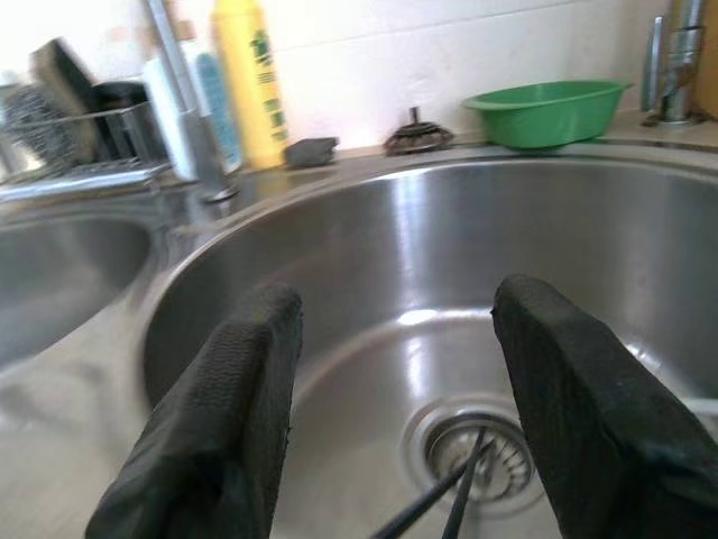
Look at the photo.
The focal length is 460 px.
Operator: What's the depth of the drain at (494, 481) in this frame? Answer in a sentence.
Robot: The range from the camera to the drain at (494, 481) is 345 mm.
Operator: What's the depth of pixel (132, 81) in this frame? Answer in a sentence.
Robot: The range from the camera to pixel (132, 81) is 488 mm.
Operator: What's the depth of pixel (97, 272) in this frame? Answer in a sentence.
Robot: The range from the camera to pixel (97, 272) is 468 mm.
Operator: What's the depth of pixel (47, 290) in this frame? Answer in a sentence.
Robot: The range from the camera to pixel (47, 290) is 480 mm.
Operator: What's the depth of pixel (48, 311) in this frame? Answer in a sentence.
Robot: The range from the camera to pixel (48, 311) is 485 mm.
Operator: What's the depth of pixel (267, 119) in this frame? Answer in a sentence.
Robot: The range from the camera to pixel (267, 119) is 476 mm.
